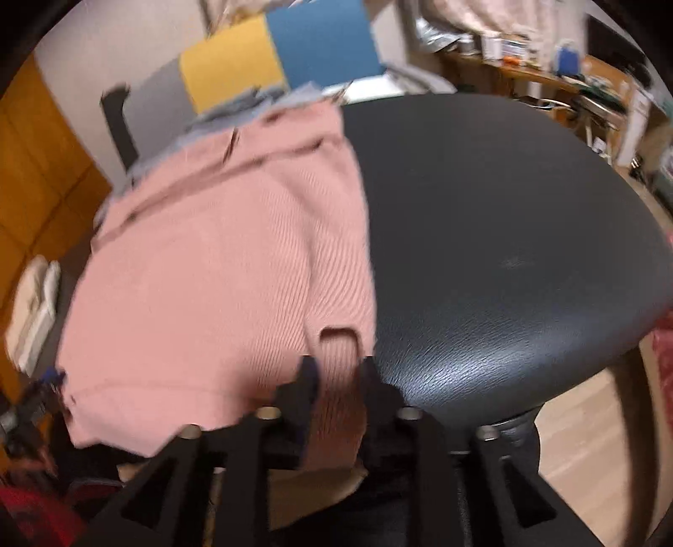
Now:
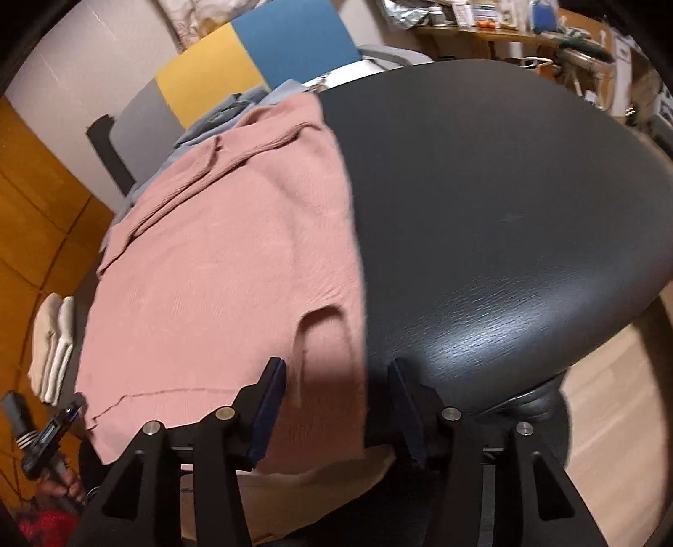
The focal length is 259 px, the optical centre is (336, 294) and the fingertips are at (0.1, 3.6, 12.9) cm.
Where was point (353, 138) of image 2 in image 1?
[371, 157]
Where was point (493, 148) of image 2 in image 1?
[504, 188]
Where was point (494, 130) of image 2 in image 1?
[506, 170]
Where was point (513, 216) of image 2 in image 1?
[519, 261]
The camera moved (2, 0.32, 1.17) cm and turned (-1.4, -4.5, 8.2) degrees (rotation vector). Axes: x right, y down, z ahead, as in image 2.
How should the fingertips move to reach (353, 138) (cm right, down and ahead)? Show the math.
Match in image 1: (371, 157)
Lens distortion: large, but it mostly cancels out here
Without the rotation = (371, 157) rotated by (1.4, 4.5, -8.2) degrees = (372, 142)
Shift in x = 372 − 353 = 19 px
Pixels from centre = 372 − 336 = 36 px
Depth = (focal length × move right − pixels from centre × move ahead) / shift = (259 × 2 − 36 × 1.17) / 19 = (518 − 42.12) / 19 = 475.88 / 19 = 25.0 cm
Right of the camera ≈ 1.9 cm
Down from the camera ≈ -17.4 cm
Offset = (right, down, depth) − fingertips = (1.9, -17.4, 25.0) − (0.1, 3.6, 12.9) = (1.8, -21.0, 12.1) cm
Is that point where the fingertips would close? no
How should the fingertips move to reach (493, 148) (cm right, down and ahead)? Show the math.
Match in image 1: (504, 188)
Lens distortion: too large to triangulate
Estimated depth ≈ 17.5 cm
Right of the camera ≈ 14.3 cm
Down from the camera ≈ -13.3 cm
Offset = (right, down, depth) − fingertips = (14.3, -13.3, 17.5) − (0.1, 3.6, 12.9) = (14.2, -16.9, 4.6) cm
Is that point where the fingertips would close? no
